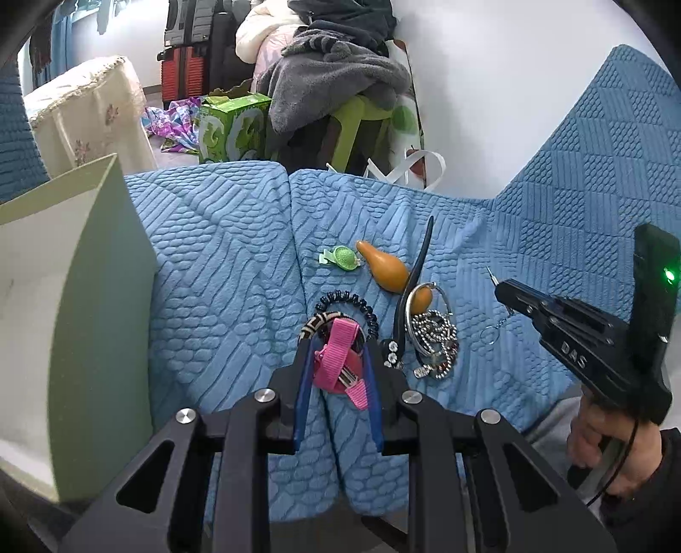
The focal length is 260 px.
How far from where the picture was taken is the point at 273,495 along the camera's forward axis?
123 millimetres

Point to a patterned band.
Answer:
(319, 321)

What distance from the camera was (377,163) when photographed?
2.425ft

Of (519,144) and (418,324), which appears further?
(519,144)

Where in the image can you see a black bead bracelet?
(349,300)

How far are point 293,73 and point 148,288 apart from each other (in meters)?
0.590

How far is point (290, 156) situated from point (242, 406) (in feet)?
2.559

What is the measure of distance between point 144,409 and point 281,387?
12.0 centimetres

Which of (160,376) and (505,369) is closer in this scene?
(160,376)

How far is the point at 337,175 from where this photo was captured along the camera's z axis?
309mm

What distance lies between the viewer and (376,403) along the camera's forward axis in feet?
0.259

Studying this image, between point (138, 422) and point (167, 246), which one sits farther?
point (167, 246)

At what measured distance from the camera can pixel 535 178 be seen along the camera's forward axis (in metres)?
0.315

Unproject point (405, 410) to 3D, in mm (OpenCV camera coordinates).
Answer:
(21, 40, 73)

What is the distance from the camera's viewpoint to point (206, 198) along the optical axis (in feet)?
0.781

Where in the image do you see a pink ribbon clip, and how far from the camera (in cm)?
[336, 357], 11.4 cm

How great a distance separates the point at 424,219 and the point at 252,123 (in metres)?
0.567

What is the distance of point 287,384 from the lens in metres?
0.085

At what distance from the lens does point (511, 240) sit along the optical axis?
0.368m

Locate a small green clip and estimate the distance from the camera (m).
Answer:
(343, 257), 0.231 m

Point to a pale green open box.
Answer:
[98, 298]

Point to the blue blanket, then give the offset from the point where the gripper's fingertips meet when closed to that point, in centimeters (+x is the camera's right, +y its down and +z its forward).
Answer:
[221,264], offset (-9.7, -4.9, 7.5)

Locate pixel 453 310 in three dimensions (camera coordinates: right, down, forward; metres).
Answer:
(0.120, 0.031, 0.250)
